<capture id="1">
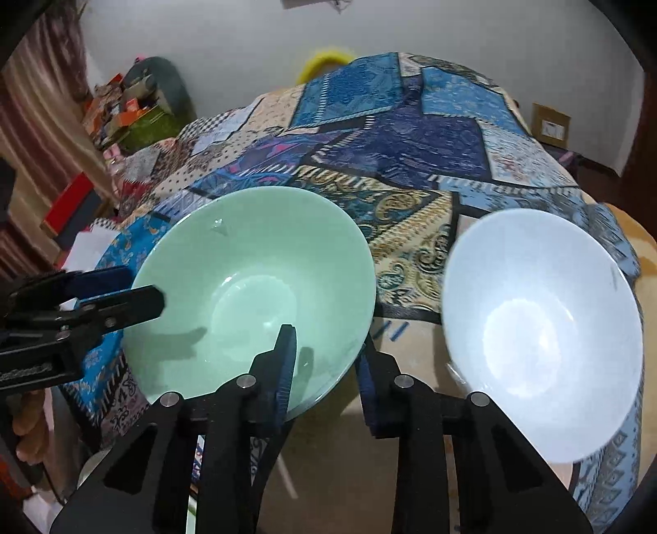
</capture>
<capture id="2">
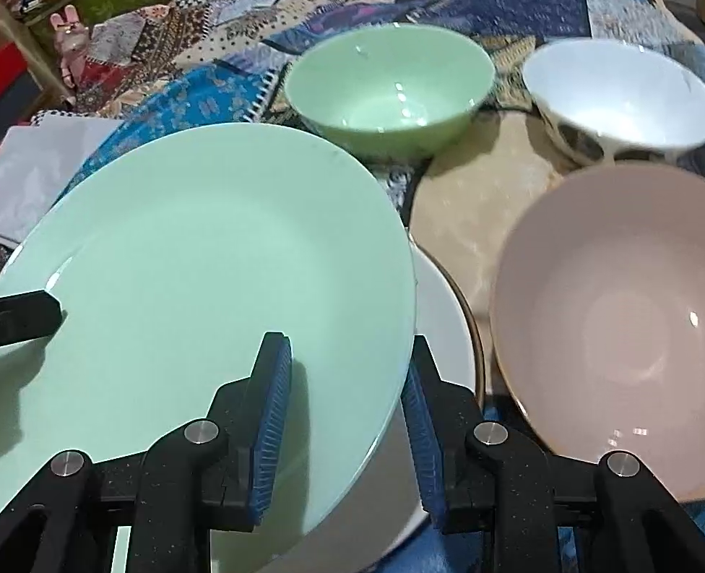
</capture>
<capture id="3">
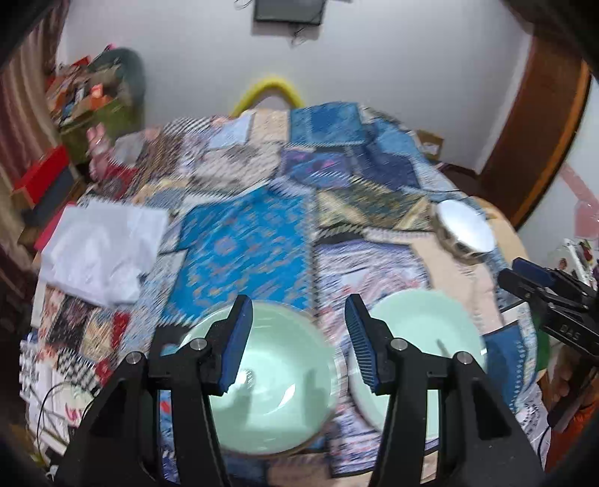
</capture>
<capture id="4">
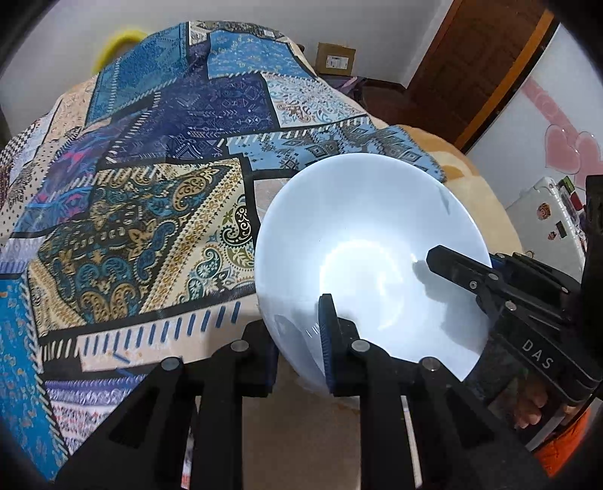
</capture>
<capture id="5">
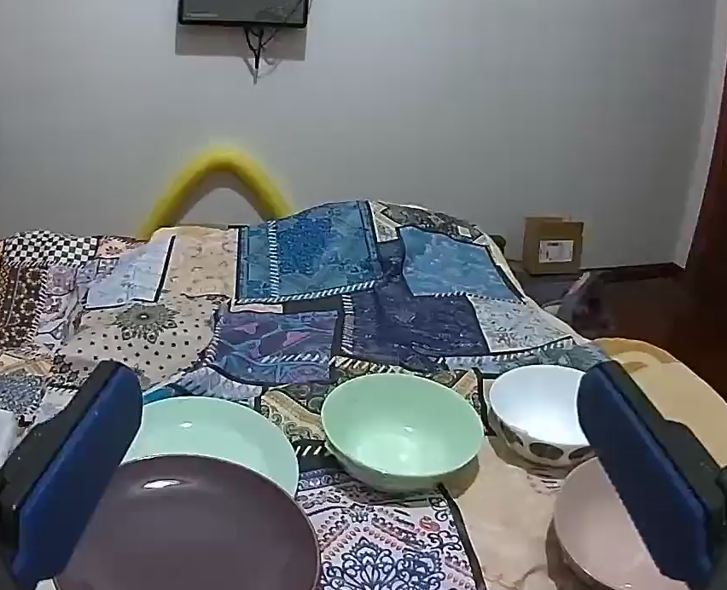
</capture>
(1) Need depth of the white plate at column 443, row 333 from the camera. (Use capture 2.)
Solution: around 19.2 centimetres
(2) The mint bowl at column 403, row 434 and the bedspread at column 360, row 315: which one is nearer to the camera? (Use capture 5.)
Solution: the mint bowl
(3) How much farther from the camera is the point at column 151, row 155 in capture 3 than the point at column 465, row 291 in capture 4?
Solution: 59.5 centimetres
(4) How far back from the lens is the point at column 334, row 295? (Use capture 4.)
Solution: around 14.0 centimetres
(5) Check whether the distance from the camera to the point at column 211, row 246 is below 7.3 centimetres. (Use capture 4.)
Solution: nope
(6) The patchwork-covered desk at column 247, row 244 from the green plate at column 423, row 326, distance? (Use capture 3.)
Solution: around 27.0 centimetres
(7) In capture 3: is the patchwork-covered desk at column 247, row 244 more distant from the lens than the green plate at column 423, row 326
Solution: yep
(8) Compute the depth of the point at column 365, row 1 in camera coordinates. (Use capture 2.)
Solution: around 60.7 centimetres
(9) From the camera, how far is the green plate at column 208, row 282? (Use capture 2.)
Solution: around 14.9 centimetres
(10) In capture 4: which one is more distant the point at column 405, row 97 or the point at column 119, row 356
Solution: the point at column 405, row 97
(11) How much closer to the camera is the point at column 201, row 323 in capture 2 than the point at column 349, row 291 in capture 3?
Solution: 15.0 centimetres
